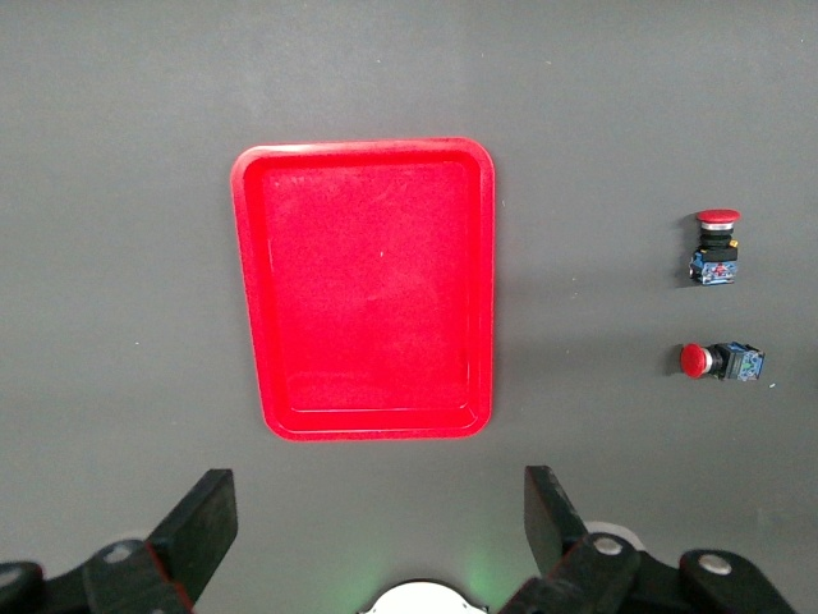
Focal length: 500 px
To put the red tray seen at (367, 237) where the red-capped button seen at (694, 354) is, should it go right or left in the photo?
[A] left [B] right
Answer:
B
Is the red tray seen at (367, 237) too wide for fingers limited to a 20 inches opening?
[A] Yes [B] No
Answer:
B
In the photo, compared with the red-capped button, is the red tray seen at (367, 237) down or up?
[A] up [B] down
Answer:
A
